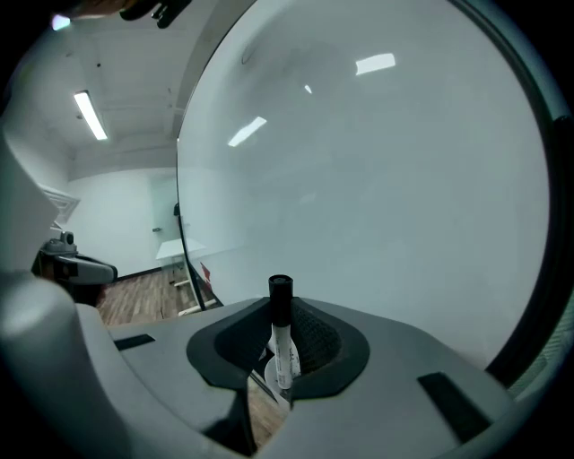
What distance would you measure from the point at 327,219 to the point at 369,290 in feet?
0.192

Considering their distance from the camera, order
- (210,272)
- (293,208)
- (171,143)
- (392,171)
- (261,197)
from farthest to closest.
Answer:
(171,143) → (210,272) → (261,197) → (293,208) → (392,171)

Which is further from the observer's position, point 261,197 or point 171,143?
point 171,143

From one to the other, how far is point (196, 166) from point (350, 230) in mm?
434

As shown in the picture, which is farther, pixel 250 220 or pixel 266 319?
pixel 250 220

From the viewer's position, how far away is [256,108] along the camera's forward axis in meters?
0.125

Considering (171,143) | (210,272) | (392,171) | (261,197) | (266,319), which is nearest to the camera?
(392,171)

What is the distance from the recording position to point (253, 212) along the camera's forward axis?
15.9 cm

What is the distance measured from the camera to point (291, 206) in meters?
0.116

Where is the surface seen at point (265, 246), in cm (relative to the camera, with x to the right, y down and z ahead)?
(-2.4, 1.8, 15.3)

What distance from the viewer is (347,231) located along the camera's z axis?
0.086 metres

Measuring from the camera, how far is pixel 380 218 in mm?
70

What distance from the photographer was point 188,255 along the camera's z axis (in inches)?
28.55

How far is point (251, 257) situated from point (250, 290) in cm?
6.5

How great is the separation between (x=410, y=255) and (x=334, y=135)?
9.0 centimetres

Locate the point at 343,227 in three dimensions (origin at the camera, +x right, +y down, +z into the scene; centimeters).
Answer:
(3.9, -0.2, 8.8)

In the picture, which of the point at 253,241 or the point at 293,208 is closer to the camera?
the point at 293,208

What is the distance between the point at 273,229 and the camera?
139 millimetres

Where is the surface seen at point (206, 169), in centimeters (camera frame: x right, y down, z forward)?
(-18.2, -13.9, 26.8)

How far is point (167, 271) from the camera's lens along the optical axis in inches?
87.49

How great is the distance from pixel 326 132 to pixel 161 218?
340.8 centimetres

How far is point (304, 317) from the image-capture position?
0.276 ft
